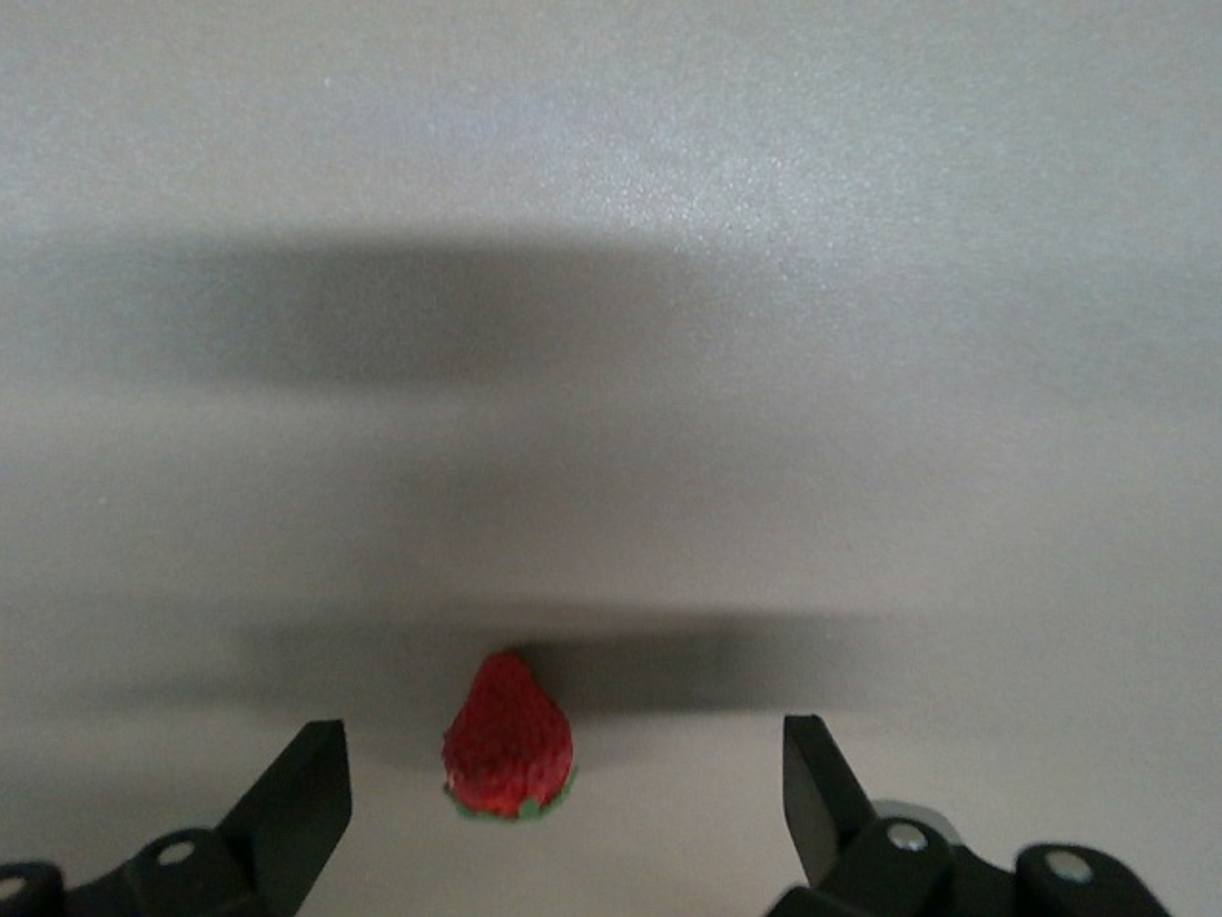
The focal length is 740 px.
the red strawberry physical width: 30 millimetres
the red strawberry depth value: 170 millimetres
